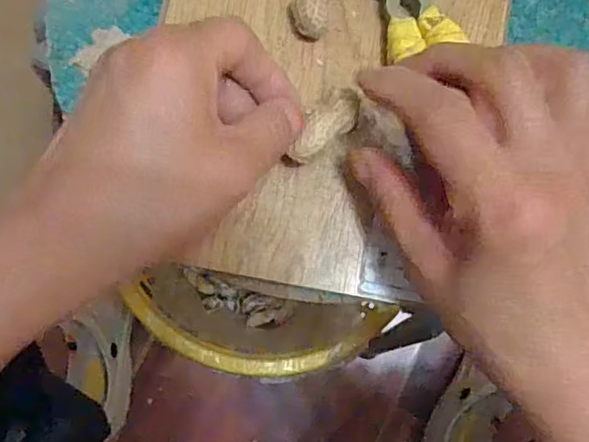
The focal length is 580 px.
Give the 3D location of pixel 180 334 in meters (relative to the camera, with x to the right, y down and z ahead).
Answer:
(-0.089, 0.088, 0.452)

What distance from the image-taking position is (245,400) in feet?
2.32

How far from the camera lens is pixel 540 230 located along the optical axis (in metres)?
0.19

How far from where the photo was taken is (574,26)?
30.0cm

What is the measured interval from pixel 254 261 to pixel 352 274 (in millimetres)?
45

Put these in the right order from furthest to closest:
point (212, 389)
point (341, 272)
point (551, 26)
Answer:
point (212, 389)
point (551, 26)
point (341, 272)

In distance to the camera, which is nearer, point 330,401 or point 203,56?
point 203,56

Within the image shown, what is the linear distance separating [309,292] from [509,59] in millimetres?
136

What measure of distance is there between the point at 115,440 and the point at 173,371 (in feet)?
0.33

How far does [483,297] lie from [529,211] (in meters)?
0.03

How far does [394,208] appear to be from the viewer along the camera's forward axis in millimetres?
234

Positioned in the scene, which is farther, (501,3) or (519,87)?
(501,3)

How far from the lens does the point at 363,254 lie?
0.27 metres

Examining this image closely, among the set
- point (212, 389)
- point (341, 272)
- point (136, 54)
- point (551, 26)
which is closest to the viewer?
point (136, 54)

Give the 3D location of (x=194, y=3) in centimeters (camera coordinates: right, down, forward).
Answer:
(-4.9, -10.6, 27.5)

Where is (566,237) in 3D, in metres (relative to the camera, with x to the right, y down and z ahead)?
(0.092, 0.005, 0.199)

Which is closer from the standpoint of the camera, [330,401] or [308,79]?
[308,79]

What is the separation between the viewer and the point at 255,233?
0.868ft

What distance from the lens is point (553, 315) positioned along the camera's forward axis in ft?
0.67

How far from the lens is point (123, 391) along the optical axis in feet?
2.10

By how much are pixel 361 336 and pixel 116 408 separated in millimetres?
320

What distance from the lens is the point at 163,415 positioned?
695 mm

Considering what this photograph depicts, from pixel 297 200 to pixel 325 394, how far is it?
0.50 m
